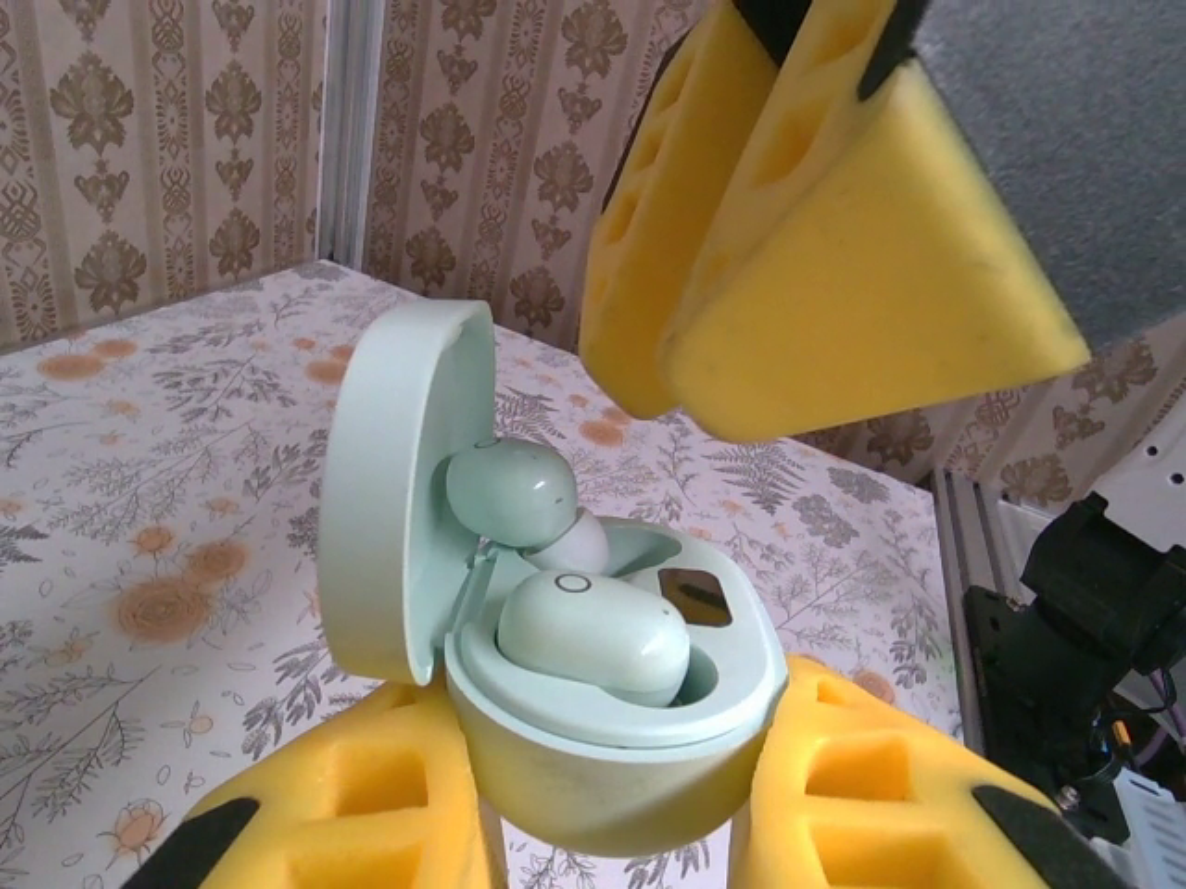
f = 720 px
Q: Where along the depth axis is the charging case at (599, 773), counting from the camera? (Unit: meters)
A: 0.073 meters
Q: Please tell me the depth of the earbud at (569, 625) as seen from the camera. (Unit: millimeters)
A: 81 millimeters
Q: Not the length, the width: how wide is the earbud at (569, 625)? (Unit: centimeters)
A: 1.2 centimeters
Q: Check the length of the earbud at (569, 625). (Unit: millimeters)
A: 22 millimeters
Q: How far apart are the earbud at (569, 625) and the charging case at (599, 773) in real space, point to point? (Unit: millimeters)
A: 16 millimeters
